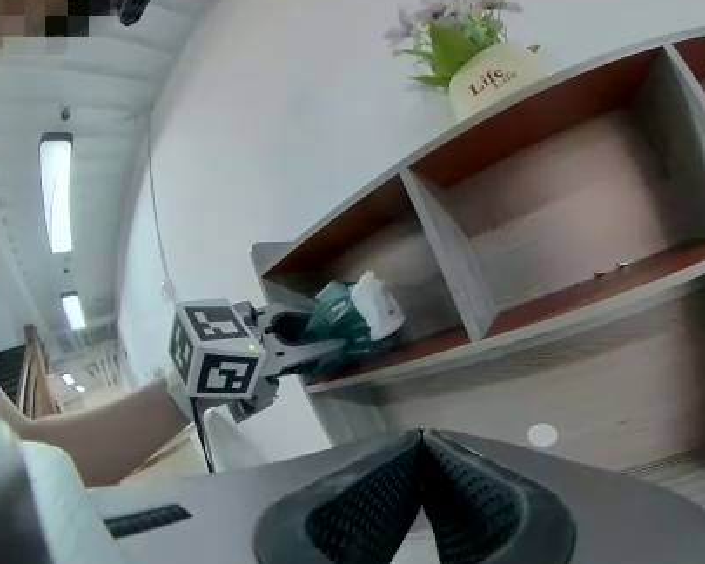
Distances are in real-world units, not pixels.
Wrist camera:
Euclidean pixel (557, 195)–pixel (387, 192)	0.226 metres.
depth reading for pixel (622, 404)	0.223 metres.
estimated depth of pixel (557, 195)	0.269 metres.
depth reading for pixel (342, 382)	0.378 metres.
depth of pixel (387, 192)	0.319 metres.
sensor-to-pixel (573, 443) distance	0.272 metres.
